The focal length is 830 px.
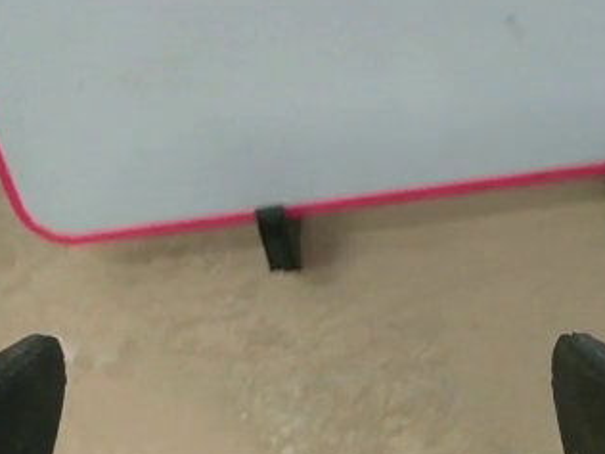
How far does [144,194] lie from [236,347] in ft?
0.271

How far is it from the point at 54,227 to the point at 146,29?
10.8 centimetres

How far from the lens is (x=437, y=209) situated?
39.5 centimetres

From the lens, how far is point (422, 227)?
39.3 cm

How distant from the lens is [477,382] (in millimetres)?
358

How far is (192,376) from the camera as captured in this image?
38.9cm

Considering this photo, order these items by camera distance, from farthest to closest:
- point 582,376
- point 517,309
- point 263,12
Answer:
point 517,309 > point 263,12 > point 582,376

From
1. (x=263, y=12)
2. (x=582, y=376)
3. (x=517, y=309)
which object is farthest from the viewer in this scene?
(x=517, y=309)

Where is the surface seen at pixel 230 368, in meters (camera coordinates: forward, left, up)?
(0.386, 0.033, -0.066)

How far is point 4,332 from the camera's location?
421 millimetres

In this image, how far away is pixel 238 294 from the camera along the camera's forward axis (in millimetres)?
401

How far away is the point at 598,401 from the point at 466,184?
245 millimetres

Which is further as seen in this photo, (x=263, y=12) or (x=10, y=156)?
(x=10, y=156)

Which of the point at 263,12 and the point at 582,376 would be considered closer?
the point at 582,376

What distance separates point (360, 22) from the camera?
0.335 meters

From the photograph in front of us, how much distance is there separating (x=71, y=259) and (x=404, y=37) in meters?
0.207

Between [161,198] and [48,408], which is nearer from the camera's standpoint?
[48,408]

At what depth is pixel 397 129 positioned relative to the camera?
0.355 meters

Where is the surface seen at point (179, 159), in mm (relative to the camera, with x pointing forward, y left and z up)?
(371, 55, 29)

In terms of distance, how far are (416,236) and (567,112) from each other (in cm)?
9.0

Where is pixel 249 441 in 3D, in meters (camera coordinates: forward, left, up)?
(0.370, 0.024, -0.097)

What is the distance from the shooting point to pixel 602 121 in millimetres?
345

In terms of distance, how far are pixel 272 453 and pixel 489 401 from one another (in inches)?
3.84
